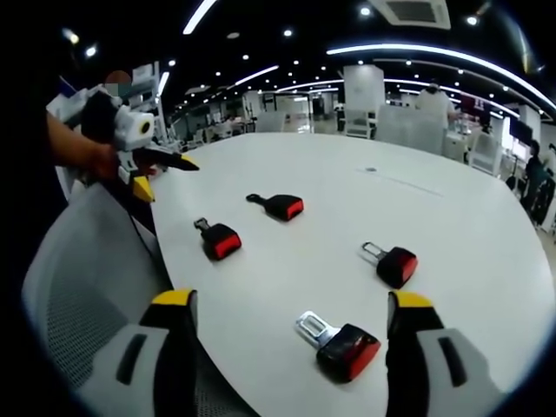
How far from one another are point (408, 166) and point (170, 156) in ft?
2.432

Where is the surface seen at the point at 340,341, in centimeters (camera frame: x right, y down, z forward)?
(5.0, 11.3, 12.6)

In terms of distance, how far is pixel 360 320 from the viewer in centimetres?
16.4

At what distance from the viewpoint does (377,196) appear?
39.0cm

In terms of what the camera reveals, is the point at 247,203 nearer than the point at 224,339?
No

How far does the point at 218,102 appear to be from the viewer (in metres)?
5.234

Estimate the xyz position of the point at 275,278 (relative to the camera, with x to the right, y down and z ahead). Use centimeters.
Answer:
(-1.1, 8.7, 23.4)

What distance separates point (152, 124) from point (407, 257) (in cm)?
45.5

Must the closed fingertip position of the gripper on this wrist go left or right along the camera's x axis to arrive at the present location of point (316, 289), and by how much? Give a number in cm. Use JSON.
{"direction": "right", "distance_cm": 3.6}

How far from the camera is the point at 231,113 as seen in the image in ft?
18.082

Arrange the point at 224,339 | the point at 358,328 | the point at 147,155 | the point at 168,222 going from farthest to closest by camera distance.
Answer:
the point at 168,222 > the point at 147,155 > the point at 224,339 > the point at 358,328

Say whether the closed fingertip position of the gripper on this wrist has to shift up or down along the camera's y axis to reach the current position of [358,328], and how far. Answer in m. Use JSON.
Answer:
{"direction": "down", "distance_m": 0.045}

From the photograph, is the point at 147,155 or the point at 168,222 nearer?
the point at 147,155

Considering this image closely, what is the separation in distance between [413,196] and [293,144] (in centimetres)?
74.0

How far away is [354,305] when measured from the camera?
7.18 inches

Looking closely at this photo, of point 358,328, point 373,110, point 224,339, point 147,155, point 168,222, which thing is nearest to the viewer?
point 358,328

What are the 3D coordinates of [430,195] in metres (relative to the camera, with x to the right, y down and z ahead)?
(0.386, -0.045, 0.369)

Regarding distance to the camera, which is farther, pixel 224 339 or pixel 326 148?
pixel 326 148

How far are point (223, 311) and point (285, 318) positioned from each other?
0.249ft

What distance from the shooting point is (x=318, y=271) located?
236 mm

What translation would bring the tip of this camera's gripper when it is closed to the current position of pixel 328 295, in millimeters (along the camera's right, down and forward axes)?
(50, 38, 74)

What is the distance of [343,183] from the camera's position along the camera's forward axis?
0.465m

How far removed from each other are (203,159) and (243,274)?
92.5cm

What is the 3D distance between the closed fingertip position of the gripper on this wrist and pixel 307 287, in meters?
0.099

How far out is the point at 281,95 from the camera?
537.6 cm

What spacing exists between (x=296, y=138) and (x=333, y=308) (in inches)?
44.49

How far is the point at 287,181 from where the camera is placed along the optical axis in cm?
51.4
